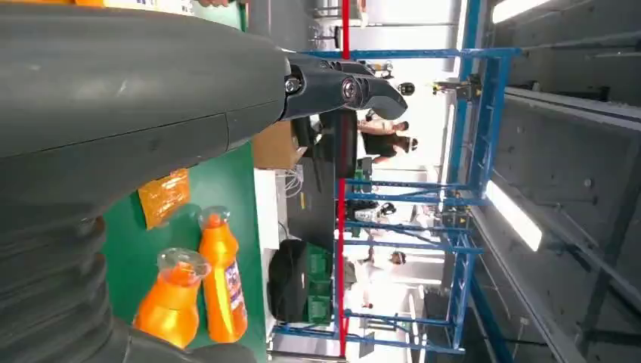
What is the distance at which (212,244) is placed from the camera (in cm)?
60.9

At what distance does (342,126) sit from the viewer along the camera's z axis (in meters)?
2.064
